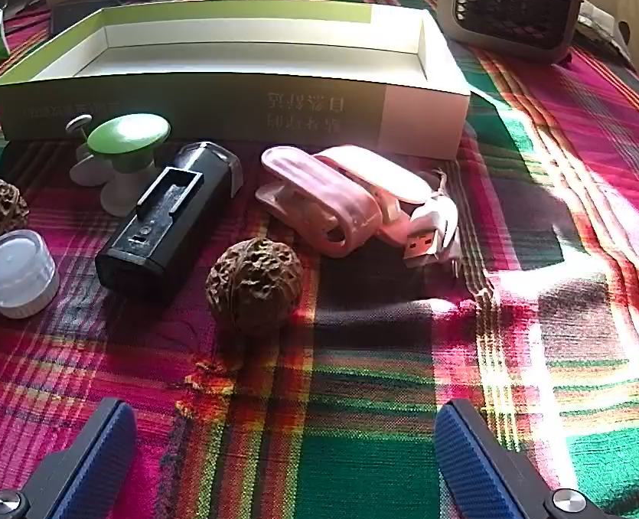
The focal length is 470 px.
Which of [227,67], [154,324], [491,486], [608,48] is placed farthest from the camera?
[608,48]

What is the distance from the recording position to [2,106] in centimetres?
20.0

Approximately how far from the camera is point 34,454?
0.104 meters

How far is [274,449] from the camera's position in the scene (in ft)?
0.373

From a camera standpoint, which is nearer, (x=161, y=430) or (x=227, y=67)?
(x=161, y=430)

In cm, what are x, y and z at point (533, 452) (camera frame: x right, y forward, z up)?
(6.1, 11.4, -5.3)

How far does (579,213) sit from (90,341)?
20.7 cm

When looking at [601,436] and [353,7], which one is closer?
[601,436]

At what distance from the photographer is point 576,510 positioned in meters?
0.067

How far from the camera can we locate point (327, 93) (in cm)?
19.6

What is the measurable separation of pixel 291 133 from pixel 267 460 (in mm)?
148

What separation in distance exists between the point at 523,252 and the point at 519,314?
3.5 cm

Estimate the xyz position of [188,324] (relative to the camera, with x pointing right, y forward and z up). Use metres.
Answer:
(-0.040, 0.140, -0.020)

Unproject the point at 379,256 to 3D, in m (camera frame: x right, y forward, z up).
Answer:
(0.022, 0.167, 0.001)

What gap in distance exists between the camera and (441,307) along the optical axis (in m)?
0.148

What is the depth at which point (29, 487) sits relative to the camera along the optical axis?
0.068m

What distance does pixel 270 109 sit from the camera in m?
0.204

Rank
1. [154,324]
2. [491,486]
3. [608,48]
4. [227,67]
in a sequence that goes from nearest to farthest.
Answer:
1. [491,486]
2. [154,324]
3. [227,67]
4. [608,48]

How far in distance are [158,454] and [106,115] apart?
169mm

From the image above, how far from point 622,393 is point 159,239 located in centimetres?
15.8

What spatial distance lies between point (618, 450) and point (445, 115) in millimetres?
151

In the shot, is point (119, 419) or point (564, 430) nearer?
point (119, 419)

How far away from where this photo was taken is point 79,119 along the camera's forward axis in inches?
7.01
